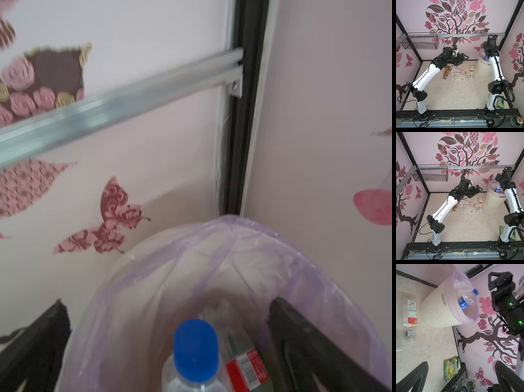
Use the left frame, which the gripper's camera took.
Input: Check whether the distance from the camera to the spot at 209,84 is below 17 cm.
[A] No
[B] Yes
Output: [A] No
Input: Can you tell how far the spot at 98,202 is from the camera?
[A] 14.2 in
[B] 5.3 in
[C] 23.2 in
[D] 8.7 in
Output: [A] 14.2 in
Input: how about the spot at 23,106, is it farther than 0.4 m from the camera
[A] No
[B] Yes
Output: [A] No
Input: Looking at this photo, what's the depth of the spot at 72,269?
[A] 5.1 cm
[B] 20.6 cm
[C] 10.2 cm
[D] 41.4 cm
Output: [D] 41.4 cm
